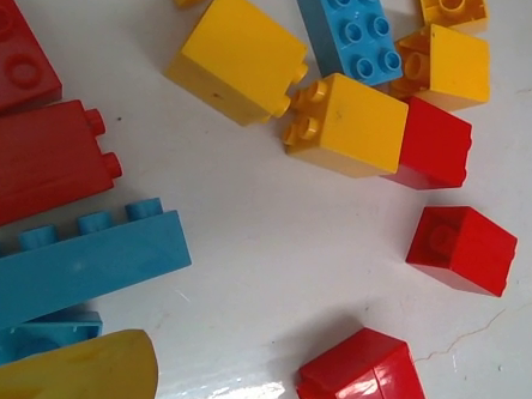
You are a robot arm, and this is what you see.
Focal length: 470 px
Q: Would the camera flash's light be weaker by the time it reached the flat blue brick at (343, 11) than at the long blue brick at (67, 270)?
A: yes
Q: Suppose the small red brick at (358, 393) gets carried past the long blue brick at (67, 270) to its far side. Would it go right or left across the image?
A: left
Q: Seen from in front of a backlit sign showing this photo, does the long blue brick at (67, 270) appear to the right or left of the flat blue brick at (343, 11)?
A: left
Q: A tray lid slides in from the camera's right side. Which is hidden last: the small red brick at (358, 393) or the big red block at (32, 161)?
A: the big red block
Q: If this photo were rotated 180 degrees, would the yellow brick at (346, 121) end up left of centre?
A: yes
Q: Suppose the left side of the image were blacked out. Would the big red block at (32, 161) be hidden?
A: yes
